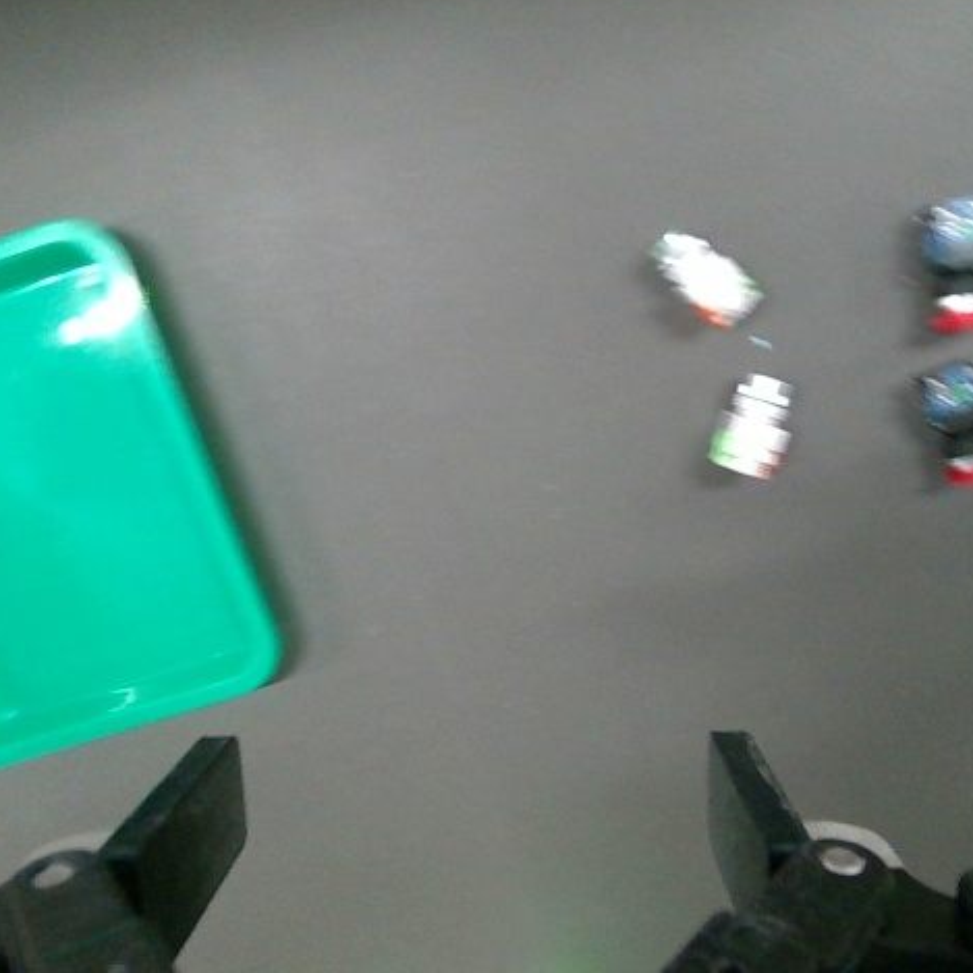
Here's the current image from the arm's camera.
Looking at the image, is the spot at [843, 862] situated on the gripper's left or right? Reply in plain English. The spot at [843, 862] lies to the gripper's right.
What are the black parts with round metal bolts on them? They are the fingers of a gripper.
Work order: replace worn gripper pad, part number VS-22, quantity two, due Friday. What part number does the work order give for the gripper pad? The part number is VS-22.
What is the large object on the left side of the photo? It is a tray.
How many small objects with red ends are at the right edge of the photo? There are two of them.
